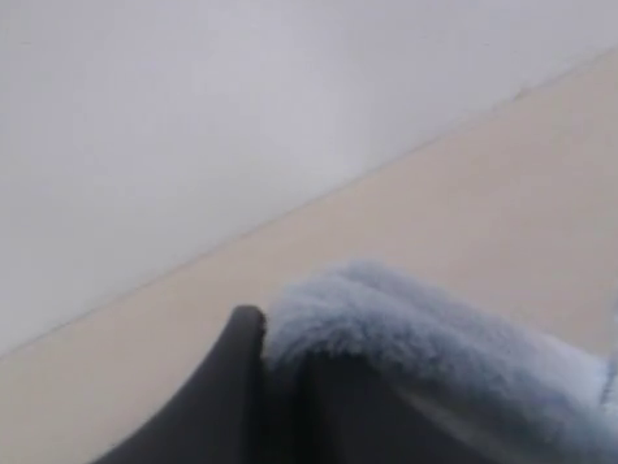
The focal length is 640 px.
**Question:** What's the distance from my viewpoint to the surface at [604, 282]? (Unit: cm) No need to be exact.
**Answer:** About 51 cm.

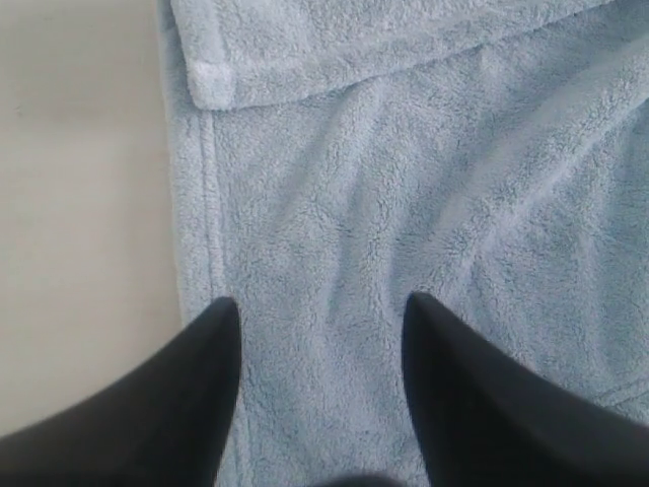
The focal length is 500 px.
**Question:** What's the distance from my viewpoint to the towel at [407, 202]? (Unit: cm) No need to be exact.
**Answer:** About 26 cm.

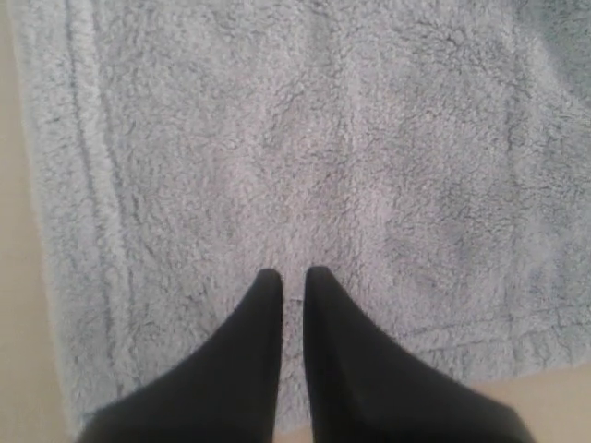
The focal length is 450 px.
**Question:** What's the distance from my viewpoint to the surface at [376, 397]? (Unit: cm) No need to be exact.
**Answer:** About 6 cm.

